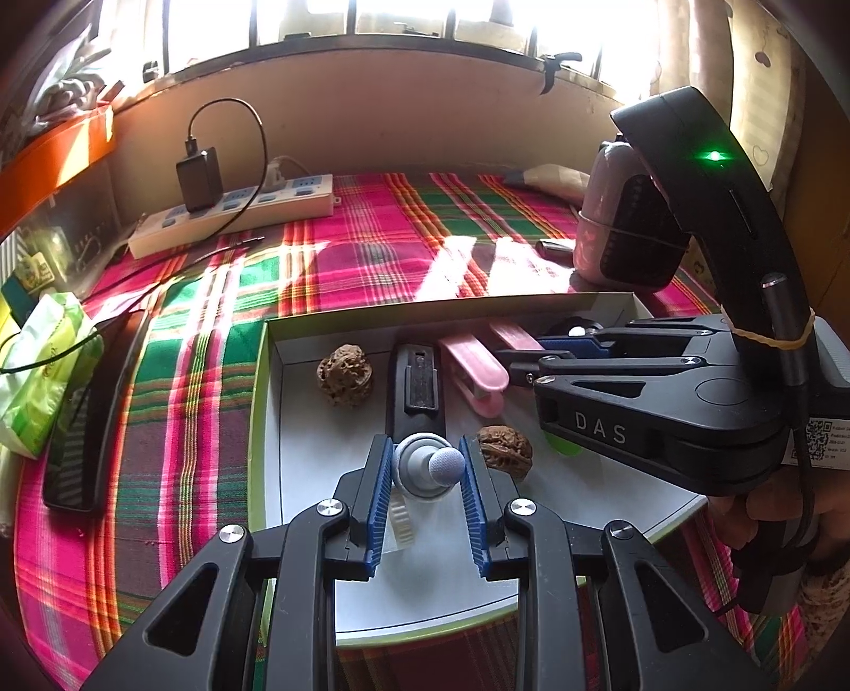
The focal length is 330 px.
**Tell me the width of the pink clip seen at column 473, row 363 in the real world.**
2.4 cm

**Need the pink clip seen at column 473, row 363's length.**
4.6 cm

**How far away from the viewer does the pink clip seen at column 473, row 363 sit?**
15.9 cm

